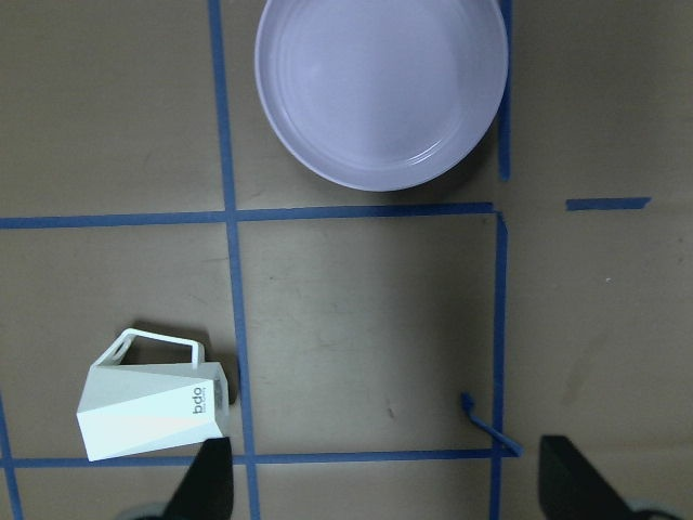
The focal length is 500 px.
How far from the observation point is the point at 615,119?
42.6cm

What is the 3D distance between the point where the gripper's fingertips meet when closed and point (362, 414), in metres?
0.332

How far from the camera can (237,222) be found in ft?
1.456

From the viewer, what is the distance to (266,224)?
1.457 feet

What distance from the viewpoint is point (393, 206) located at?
441 mm

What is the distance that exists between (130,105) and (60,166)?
83 millimetres

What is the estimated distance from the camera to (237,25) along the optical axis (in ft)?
1.349

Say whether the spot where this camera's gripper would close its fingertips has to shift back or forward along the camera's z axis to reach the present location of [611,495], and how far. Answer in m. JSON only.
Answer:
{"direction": "back", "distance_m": 0.048}

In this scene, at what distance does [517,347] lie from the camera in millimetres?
466

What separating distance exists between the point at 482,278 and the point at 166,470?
358mm

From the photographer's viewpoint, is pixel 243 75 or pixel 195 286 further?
pixel 195 286

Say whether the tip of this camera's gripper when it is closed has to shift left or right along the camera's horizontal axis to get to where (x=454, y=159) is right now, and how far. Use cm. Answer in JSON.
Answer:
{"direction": "right", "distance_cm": 7.3}

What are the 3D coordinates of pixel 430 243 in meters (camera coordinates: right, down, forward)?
(0.071, -0.014, 0.447)

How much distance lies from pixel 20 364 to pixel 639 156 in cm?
59.4

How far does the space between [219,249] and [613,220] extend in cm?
35.1

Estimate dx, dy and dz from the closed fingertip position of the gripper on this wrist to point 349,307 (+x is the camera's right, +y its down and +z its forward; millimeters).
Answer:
(-14, -15, 299)

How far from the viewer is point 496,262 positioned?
1.478 feet

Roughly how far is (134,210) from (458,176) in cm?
28.6

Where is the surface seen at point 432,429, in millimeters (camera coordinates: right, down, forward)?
(78, 164, 483)

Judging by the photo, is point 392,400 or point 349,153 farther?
point 392,400

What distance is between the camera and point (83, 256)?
1.476 ft

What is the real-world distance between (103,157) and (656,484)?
1.995 ft

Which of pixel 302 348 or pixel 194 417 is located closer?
pixel 194 417

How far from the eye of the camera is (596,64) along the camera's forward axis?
41.7cm

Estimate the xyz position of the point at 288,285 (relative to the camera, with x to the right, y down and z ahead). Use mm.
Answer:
(-57, 24, 455)
